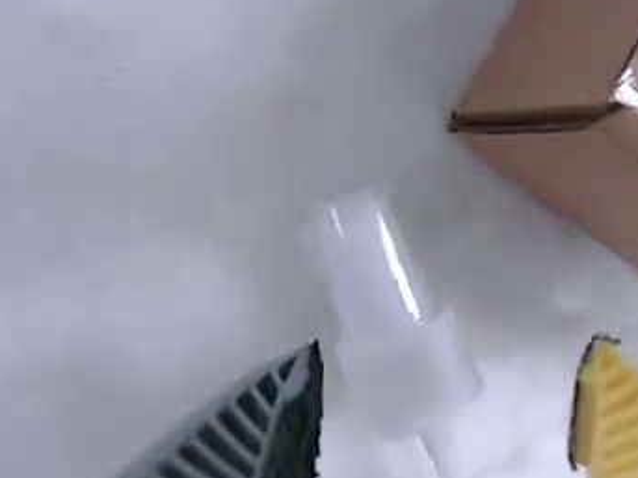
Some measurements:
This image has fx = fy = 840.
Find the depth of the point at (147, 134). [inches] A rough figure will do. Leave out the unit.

6

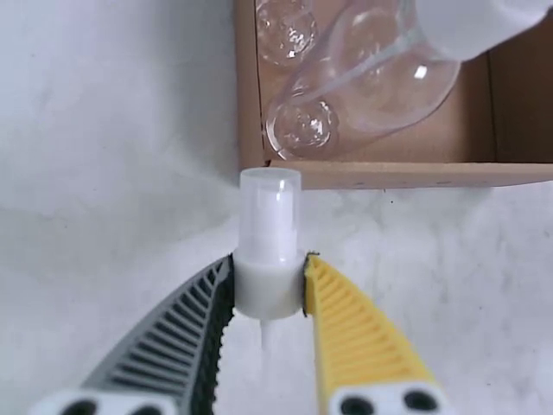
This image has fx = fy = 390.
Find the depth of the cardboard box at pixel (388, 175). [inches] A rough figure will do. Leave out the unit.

6

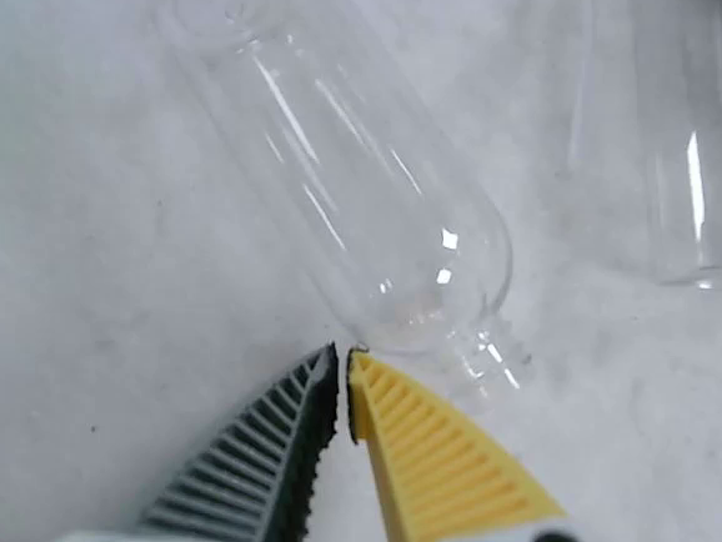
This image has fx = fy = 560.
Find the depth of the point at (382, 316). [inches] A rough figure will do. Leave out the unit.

7

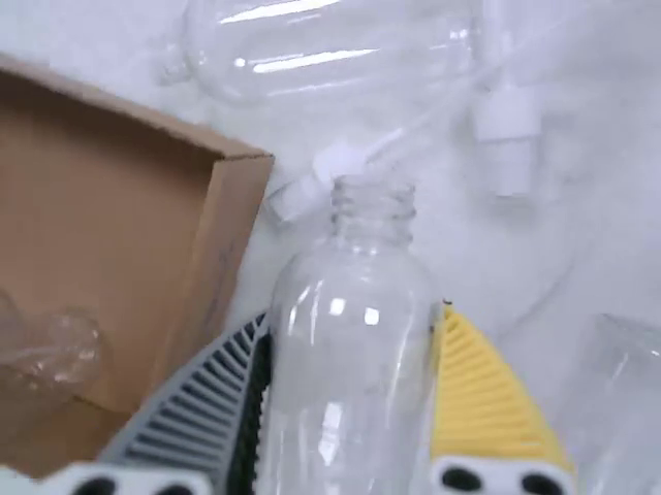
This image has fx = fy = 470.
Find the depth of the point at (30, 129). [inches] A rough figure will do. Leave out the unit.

9

